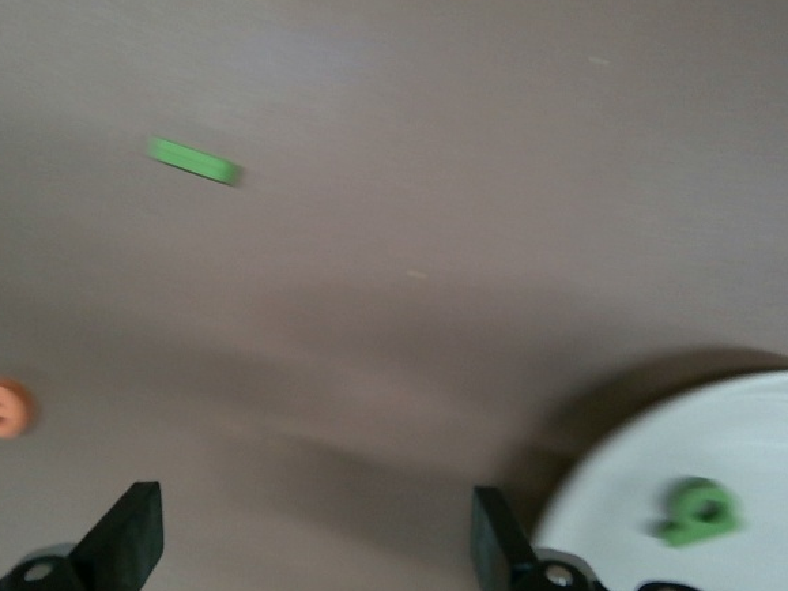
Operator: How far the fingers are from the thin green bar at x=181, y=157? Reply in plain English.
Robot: The straight-line distance between the gripper tips and the thin green bar at x=181, y=157 is 136 millimeters.
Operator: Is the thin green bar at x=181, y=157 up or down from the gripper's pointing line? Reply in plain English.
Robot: For pointing at the thin green bar at x=181, y=157, the required vertical shift in gripper coordinates is up.
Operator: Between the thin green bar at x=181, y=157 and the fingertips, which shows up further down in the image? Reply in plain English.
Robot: In the image, the fingertips appear further down.
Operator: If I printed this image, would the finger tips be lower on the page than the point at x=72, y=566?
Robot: No.
